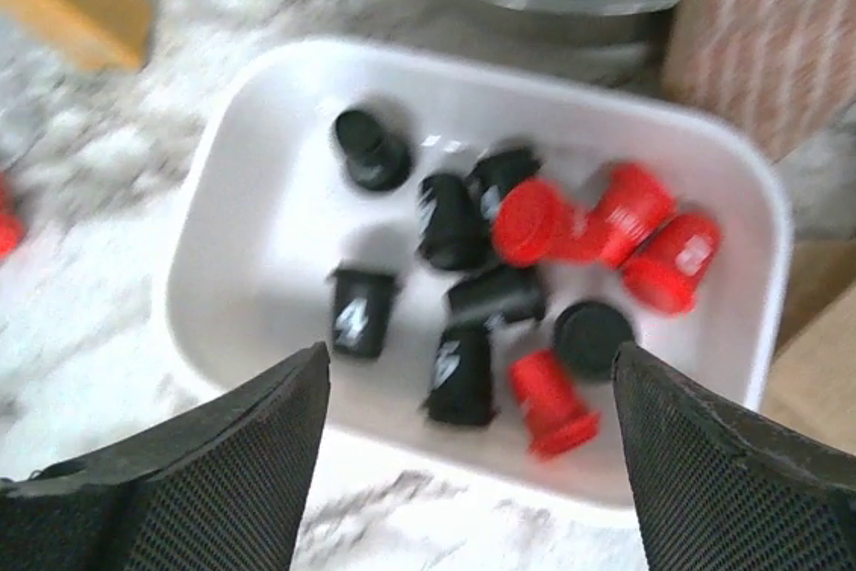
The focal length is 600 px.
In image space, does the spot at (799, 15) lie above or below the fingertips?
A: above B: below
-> A
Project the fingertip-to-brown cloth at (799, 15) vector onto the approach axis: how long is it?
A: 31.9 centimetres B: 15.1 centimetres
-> B
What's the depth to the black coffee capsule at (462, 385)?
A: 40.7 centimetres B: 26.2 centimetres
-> B
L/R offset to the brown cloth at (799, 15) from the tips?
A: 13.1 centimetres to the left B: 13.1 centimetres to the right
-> B
